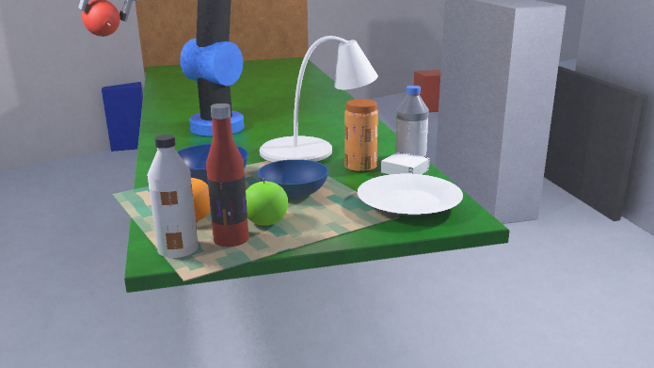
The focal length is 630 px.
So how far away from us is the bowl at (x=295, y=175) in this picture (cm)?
129
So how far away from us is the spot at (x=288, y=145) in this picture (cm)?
147
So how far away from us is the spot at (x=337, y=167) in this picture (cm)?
139
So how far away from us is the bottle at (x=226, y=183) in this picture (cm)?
99
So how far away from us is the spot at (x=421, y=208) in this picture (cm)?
116
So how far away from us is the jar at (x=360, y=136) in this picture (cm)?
132
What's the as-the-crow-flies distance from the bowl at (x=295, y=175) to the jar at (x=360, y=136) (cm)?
16
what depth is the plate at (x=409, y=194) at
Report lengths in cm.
122
